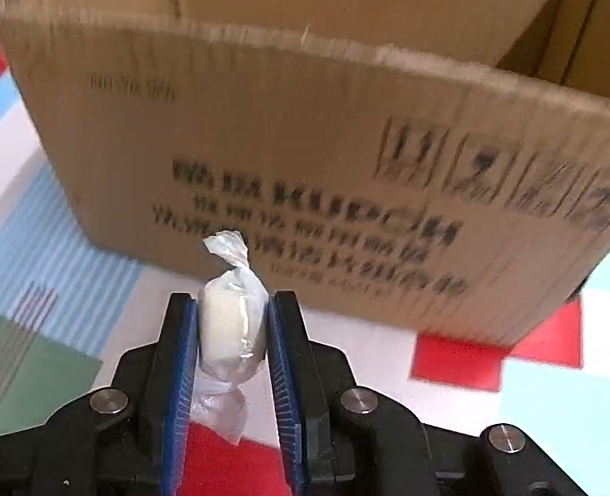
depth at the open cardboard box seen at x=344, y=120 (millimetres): 131
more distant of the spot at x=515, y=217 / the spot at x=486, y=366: spot at x=486, y=366
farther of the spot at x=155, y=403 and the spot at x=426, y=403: spot at x=426, y=403
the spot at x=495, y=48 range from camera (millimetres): 245
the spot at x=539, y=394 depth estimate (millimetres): 221
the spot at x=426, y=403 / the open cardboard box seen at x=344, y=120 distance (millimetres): 146
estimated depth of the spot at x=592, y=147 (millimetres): 117
